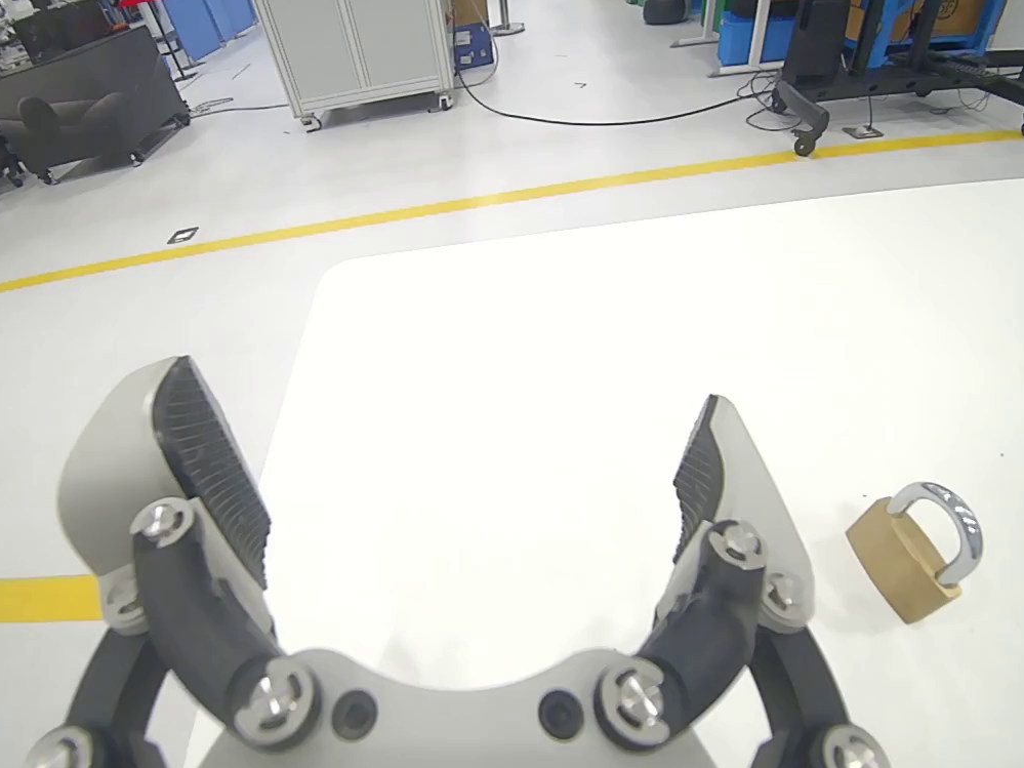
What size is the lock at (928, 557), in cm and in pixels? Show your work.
Actual span ≈ 4.4 cm
Edge pixels: (889, 497), (955, 597)
Span in the image = √((955 - 889)² + (597 - 497)²) = 120 px
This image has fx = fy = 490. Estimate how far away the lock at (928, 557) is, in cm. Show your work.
Distance = focal length · actual span / span in the image = 490 · 4.4 / 120 = 18.0 cm
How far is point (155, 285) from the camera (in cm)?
181.6
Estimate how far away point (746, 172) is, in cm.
175.1
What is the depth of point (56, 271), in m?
2.032
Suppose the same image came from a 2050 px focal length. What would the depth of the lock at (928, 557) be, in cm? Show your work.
Distance = focal length · actual span / span in the image = 2050 · 4.4 / 120 = 75.2 cm
